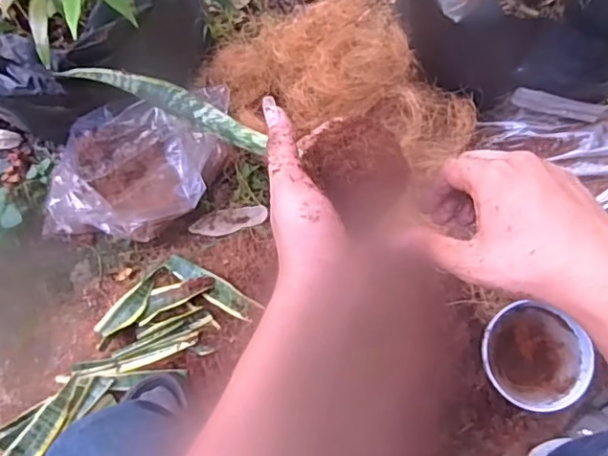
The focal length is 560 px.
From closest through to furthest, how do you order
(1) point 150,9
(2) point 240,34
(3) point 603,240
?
(3) point 603,240
(1) point 150,9
(2) point 240,34

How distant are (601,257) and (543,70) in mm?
429

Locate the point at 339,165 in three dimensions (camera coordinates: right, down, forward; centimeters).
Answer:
(2.3, -4.1, 36.7)

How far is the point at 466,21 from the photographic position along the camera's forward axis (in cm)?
66.4

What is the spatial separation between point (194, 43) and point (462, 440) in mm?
719

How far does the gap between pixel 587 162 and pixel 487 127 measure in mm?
134

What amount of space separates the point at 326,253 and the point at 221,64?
2.091ft

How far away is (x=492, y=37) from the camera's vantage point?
65.7 cm

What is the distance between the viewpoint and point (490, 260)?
0.33 meters

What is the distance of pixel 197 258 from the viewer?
34.22 inches

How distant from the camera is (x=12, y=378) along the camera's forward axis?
32.47 inches

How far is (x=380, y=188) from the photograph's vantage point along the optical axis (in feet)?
1.18

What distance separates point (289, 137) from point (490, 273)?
0.485 ft

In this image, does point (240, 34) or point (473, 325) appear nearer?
point (473, 325)

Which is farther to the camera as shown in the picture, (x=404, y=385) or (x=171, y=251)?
(x=171, y=251)

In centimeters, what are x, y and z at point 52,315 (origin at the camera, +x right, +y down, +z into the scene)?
(-37.6, 13.1, 83.9)

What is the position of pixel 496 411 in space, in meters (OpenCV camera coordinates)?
(0.272, 0.259, 0.796)

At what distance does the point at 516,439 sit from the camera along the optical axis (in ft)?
2.62

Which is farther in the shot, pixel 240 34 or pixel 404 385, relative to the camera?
pixel 240 34

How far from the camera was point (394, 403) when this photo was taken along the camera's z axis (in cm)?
78.4

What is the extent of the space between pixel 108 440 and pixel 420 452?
55.0 centimetres

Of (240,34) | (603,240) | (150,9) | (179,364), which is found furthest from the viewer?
(240,34)

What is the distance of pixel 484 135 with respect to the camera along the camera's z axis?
2.456ft
